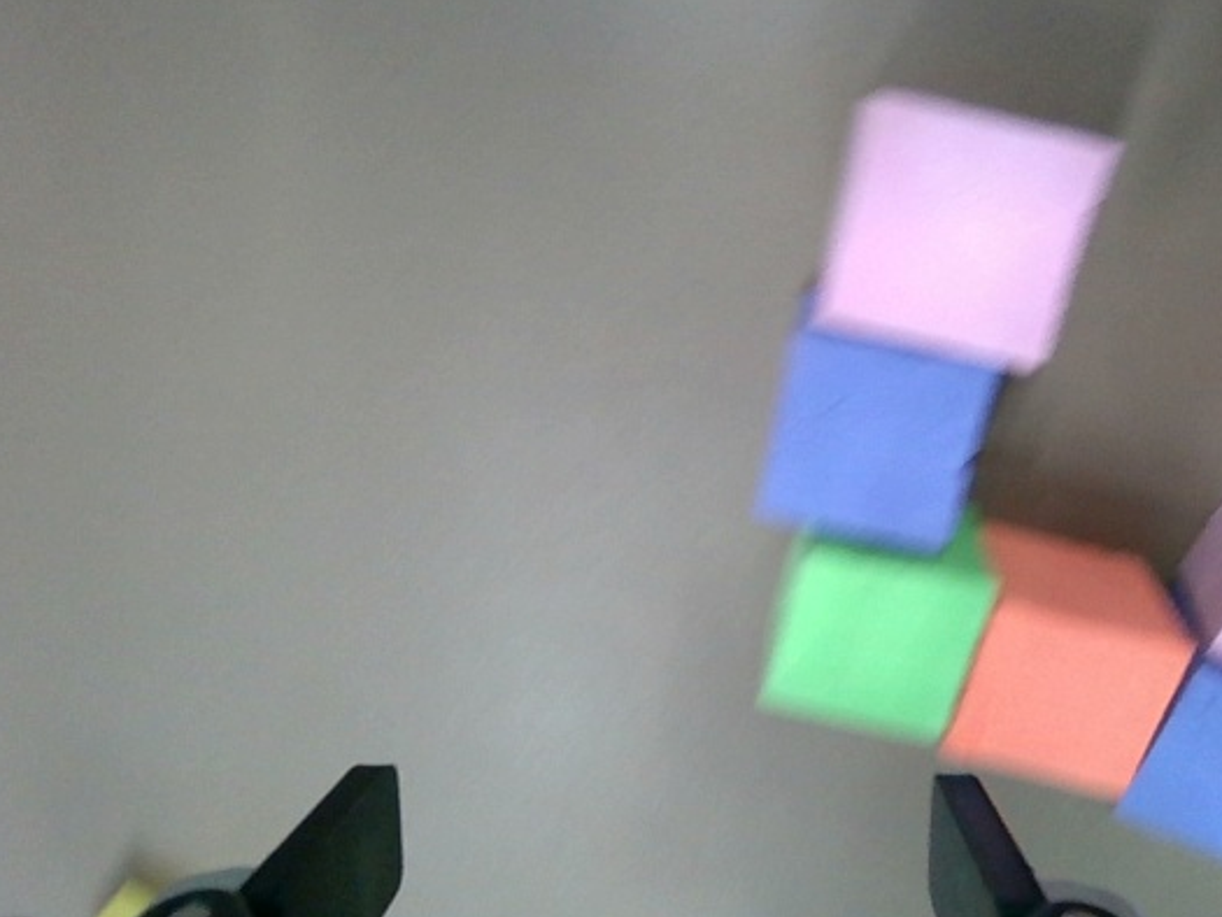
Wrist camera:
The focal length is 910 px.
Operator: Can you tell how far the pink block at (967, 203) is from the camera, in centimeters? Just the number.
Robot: 23.5
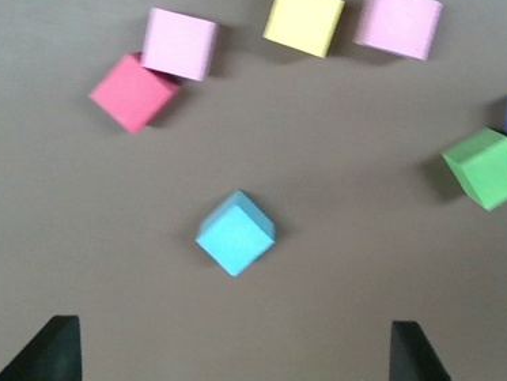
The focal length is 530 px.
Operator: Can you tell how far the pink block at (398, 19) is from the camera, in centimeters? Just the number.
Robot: 53.0
